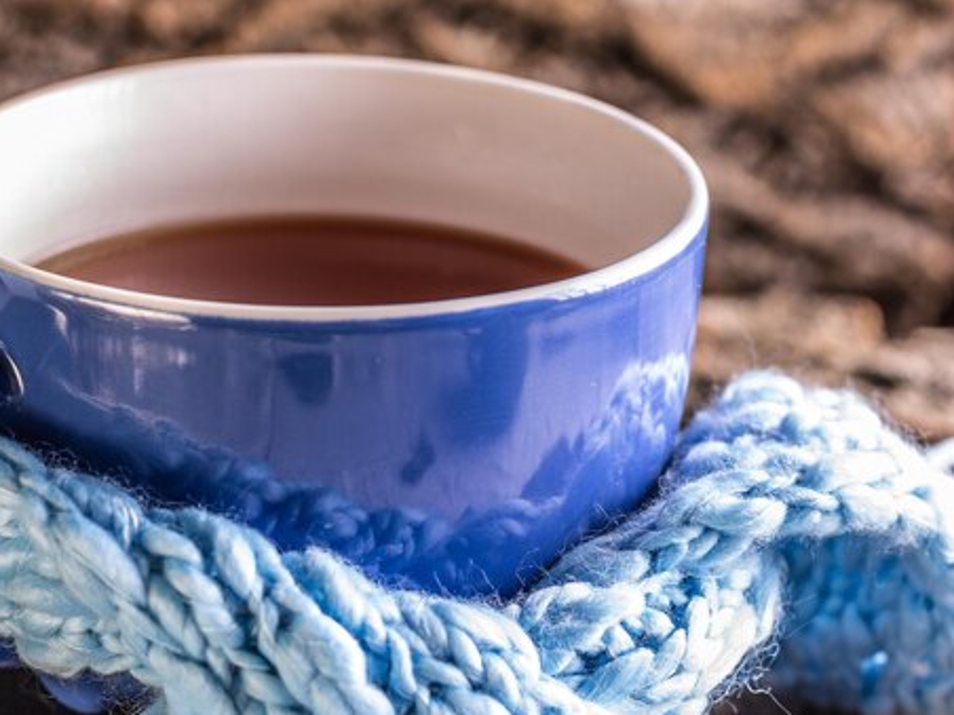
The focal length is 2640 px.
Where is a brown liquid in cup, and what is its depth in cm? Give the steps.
Location: (313, 262)
Edges: (39, 262), (583, 266)
Size in pixels = √((583 − 39)² + (266 − 262)²) = 544 px
Actual size ≈ 8.2 cm
Distance from the camera = focal length × actual size / size in pixels = 2640 × 8.2 / 544 = 39.8 cm
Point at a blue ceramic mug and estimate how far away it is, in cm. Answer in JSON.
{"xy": [281, 378], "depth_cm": 32.4}
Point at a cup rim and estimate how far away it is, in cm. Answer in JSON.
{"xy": [332, 313], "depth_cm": 32.1}
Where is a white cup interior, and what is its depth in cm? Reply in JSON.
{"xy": [311, 163], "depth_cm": 40.8}
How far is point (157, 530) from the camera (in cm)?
32.2
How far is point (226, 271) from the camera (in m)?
0.395
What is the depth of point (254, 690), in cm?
32.0
